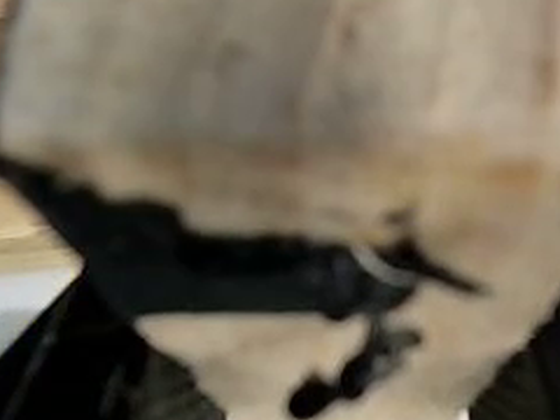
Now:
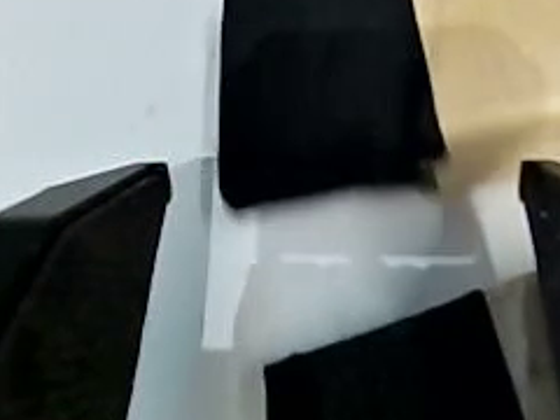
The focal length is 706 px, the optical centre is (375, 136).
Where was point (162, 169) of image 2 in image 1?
out of view
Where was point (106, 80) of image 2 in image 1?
out of view
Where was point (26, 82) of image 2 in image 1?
out of view
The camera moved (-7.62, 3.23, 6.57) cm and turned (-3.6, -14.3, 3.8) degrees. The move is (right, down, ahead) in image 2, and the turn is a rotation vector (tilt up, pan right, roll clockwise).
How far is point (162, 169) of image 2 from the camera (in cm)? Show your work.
Same point in image 1: out of view, so can't triangulate
Depth ≈ 9.5 cm
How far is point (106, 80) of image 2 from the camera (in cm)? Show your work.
Same point in image 1: out of view, so can't triangulate
Depth ≈ 11.8 cm
